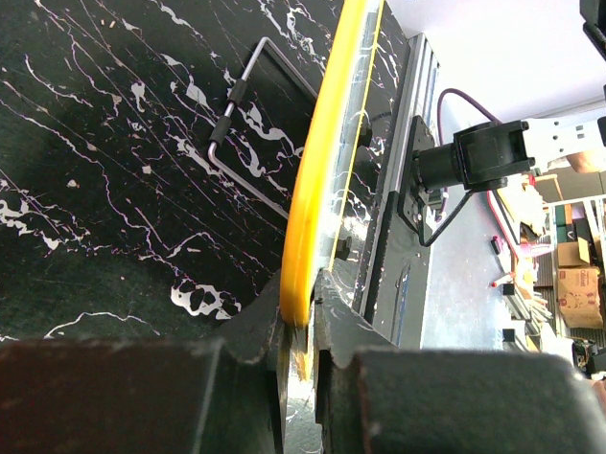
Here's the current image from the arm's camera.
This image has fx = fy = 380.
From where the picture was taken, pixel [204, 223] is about 11.2 inches away.
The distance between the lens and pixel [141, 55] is 10.5 inches.
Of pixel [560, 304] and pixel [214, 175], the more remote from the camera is pixel [560, 304].
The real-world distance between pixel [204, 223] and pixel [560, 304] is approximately 153.2 inches.
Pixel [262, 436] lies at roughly 2.7 inches from the camera.
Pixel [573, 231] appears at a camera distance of 144.9 inches.
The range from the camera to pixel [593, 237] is 139.3 inches.
